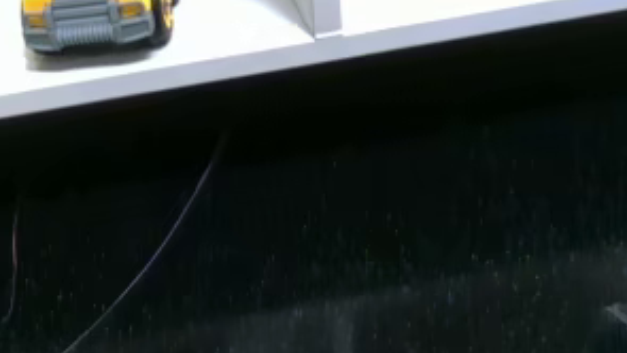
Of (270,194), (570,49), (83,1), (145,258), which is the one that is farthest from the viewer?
(570,49)

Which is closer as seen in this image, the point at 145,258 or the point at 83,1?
the point at 83,1

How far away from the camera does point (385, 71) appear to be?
0.461m

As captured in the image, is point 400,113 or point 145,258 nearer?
point 145,258

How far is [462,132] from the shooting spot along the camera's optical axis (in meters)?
0.405

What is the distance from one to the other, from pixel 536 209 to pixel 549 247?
0.086 ft

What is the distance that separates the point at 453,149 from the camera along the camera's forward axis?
1.288 feet

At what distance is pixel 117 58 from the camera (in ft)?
0.978

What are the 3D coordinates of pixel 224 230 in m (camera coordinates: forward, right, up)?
(0.346, -0.046, -0.027)

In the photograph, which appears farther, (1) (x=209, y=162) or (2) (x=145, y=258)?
(1) (x=209, y=162)

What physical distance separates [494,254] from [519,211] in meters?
0.034

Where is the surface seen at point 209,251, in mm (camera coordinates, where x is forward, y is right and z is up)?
(333, -51, -36)

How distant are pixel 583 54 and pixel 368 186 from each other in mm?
196

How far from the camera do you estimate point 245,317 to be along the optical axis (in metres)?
0.301

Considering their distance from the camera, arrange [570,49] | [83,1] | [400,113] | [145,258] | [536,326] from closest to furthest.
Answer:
[83,1], [536,326], [145,258], [400,113], [570,49]

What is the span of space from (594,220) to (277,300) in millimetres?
154

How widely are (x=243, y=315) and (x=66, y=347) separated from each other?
7.7 cm

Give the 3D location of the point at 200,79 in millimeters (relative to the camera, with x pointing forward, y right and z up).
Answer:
(301, -50, 43)

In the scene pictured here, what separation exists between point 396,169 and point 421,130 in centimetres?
4.1

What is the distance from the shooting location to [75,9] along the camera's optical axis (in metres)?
0.272

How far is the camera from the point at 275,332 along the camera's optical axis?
29.4 cm

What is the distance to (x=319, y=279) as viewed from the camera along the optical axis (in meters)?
0.317

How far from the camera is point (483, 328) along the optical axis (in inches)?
11.55
